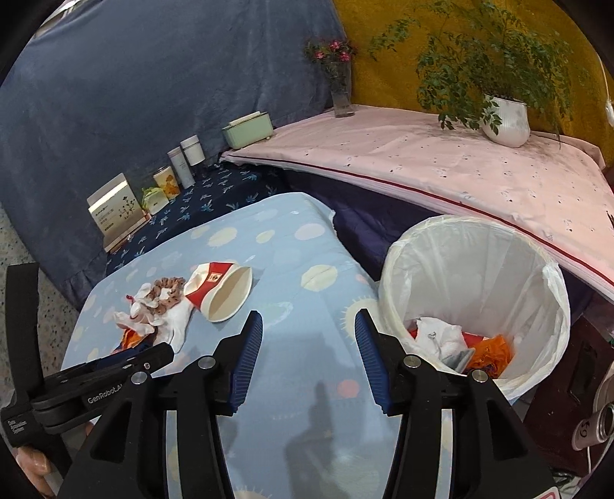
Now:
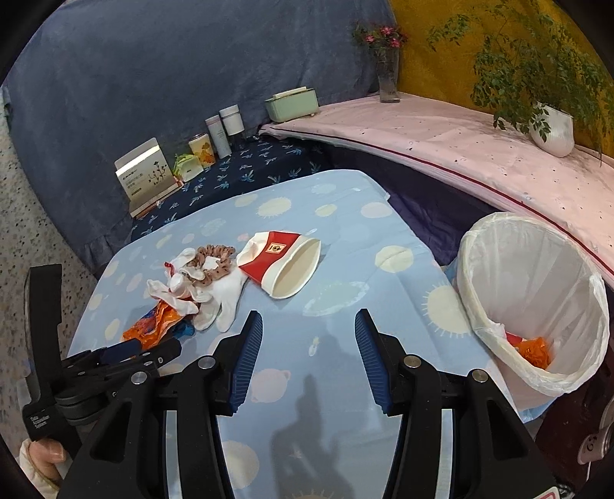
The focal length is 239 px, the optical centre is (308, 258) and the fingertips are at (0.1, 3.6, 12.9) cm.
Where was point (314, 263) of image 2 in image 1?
[248, 288]
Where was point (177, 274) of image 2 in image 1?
[135, 303]
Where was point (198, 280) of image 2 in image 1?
[153, 308]
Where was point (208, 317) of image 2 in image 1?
[166, 339]
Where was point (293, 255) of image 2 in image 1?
[223, 283]
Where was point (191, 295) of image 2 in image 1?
[148, 320]
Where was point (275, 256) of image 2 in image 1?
[212, 285]
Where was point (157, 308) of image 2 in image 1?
[123, 335]
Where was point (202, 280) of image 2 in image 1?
[156, 308]
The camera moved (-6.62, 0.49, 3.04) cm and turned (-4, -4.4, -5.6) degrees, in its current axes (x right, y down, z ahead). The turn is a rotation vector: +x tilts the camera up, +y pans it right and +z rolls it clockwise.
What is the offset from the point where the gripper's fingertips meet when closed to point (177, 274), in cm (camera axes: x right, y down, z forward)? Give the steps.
Match in image 1: (135, 303)
Lens distortion: too large to triangulate
Depth ≈ 25.7 cm
Right of the camera ≈ -16.0 cm
Down from the camera ≈ 1.9 cm
Offset = (right, down, depth) − fingertips = (-16.0, 1.9, 25.7) − (0.1, 3.6, 12.9) = (-16.1, -1.7, 12.8) cm
Between the fingers? no
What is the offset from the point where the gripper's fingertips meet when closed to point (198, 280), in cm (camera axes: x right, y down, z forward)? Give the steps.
Match in image 1: (153, 308)
Lens distortion: too large to triangulate
Depth ≈ 26.4 cm
Right of the camera ≈ -13.3 cm
Down from the camera ≈ 2.6 cm
Offset = (right, down, depth) − fingertips = (-13.3, 2.6, 26.4) − (0.1, 3.6, 12.9) = (-13.4, -1.0, 13.5) cm
Between the fingers? no
